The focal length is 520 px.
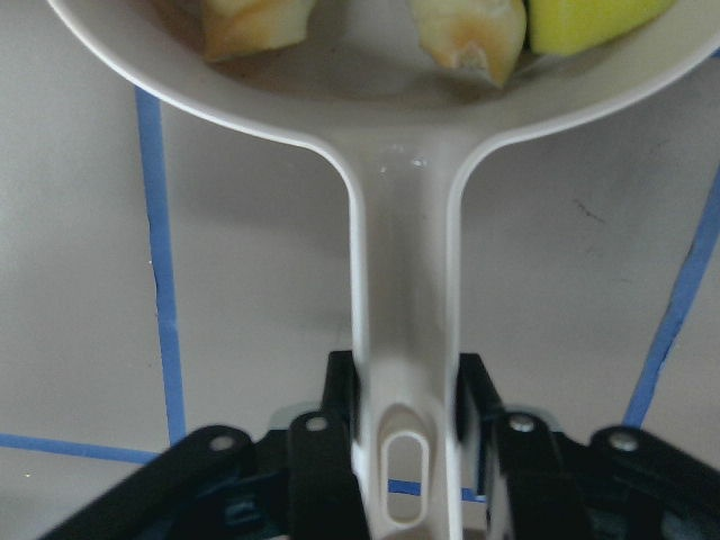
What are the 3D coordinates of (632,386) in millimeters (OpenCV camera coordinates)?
(128, 56, 248)

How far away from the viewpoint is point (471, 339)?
0.242 metres

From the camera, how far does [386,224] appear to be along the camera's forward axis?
146 millimetres

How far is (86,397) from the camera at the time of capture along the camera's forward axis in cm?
27.1

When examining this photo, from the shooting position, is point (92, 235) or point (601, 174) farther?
point (92, 235)

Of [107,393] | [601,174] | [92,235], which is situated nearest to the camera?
[601,174]

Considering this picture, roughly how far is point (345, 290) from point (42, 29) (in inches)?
6.39

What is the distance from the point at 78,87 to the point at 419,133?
0.154m

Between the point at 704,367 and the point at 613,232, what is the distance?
8.4cm

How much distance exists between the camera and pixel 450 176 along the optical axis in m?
0.140

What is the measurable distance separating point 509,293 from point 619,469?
0.138 m

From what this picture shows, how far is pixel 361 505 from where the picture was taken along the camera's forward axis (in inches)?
3.24

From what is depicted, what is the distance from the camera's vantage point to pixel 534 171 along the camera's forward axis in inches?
8.34

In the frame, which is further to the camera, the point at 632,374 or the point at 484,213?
the point at 632,374

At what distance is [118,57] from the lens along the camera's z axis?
13.4 centimetres

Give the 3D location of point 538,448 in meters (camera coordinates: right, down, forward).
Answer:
(0.033, 0.034, 0.099)

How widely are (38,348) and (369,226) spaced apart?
21.0 centimetres

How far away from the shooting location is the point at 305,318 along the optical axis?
9.52 inches

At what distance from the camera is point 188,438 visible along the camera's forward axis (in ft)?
0.337

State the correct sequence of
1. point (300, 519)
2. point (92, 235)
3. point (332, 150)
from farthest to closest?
point (92, 235)
point (332, 150)
point (300, 519)

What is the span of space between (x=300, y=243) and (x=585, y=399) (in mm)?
156

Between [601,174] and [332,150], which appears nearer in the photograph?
[332,150]

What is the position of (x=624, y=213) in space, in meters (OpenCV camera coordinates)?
(0.109, -0.023, 0.218)
